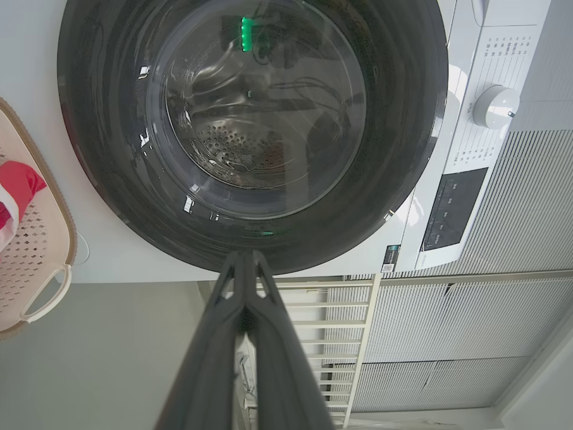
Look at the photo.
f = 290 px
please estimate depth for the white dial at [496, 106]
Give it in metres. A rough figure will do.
Depth: 0.40 m.
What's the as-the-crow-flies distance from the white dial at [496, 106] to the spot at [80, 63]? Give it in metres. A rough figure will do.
approx 0.52 m
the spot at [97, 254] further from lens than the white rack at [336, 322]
nope
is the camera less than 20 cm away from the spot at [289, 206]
nope
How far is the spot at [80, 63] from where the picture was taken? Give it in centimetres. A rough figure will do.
The depth is 32 cm.
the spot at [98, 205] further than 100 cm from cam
nope
